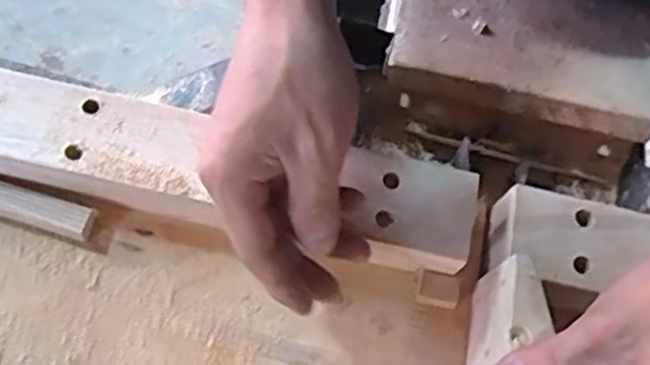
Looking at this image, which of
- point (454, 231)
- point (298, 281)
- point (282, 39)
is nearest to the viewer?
point (282, 39)

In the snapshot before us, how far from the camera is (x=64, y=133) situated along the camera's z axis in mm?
363

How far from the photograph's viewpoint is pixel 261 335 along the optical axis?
37.3 centimetres

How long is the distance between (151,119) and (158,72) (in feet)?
2.982

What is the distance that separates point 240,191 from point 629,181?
0.847ft

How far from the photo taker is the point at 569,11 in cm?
44.2

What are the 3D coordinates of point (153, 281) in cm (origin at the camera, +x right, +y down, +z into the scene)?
(-9.2, 5.3, 37.5)

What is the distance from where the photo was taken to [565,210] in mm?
387

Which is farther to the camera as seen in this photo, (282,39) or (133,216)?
(133,216)

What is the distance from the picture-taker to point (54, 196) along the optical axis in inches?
14.74

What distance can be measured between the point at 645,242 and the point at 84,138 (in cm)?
29.3

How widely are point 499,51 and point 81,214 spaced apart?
0.822ft

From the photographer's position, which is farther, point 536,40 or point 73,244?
point 536,40

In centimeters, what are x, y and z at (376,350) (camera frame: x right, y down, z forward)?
(2.7, 8.9, 37.9)

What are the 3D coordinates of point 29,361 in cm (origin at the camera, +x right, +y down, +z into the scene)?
(-15.1, 9.1, 35.1)

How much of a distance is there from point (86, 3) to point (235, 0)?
0.894 feet

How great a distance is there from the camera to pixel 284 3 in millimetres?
288

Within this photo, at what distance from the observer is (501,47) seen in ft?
1.388

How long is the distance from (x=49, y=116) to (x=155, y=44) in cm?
95.2

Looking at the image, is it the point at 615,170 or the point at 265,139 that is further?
the point at 615,170

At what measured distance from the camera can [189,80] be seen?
419 mm

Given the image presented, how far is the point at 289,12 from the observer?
0.942 feet

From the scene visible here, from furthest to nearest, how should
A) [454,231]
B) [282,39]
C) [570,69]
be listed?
1. [570,69]
2. [454,231]
3. [282,39]
